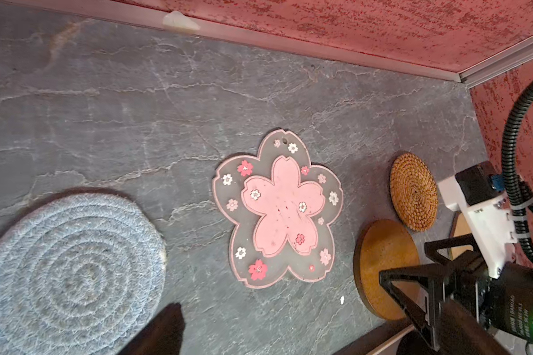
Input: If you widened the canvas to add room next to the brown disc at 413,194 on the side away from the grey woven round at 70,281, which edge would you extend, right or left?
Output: Right.
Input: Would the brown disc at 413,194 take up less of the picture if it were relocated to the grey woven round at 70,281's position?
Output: No.
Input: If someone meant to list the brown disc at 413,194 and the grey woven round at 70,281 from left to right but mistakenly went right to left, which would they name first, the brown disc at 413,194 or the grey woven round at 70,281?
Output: The brown disc.
